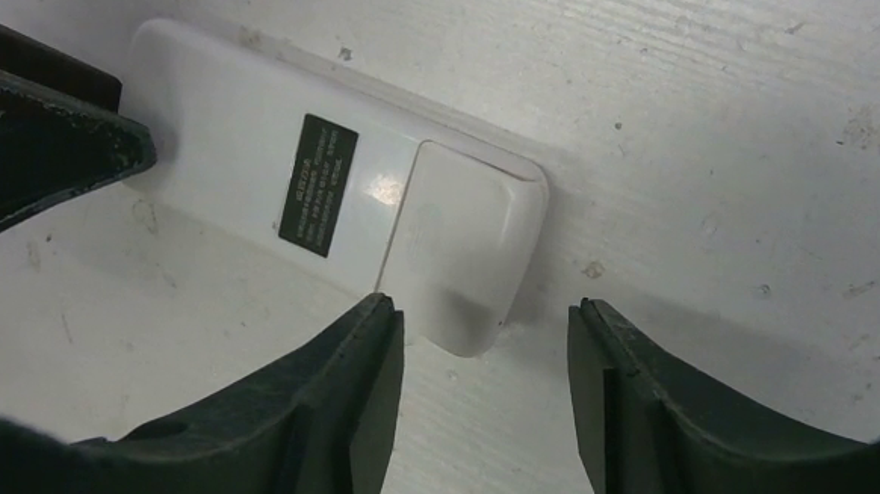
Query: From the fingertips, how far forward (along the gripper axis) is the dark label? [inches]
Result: approx. 2.0 in
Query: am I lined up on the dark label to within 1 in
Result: nope
